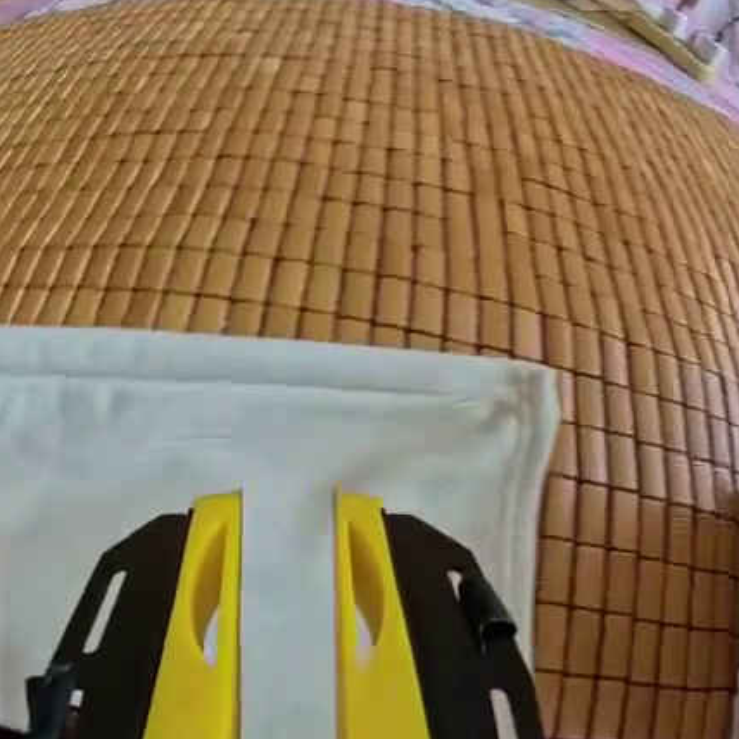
### Check which of the surface at 581,313 and the surface at 173,465 is farther from the camera.
The surface at 581,313.

### Next, the distance between the surface at 703,339 and the surface at 667,713. Roughly is fine.
31 cm.

### What's farther from the viewpoint: the surface at 703,339 or the surface at 643,612?
The surface at 703,339.

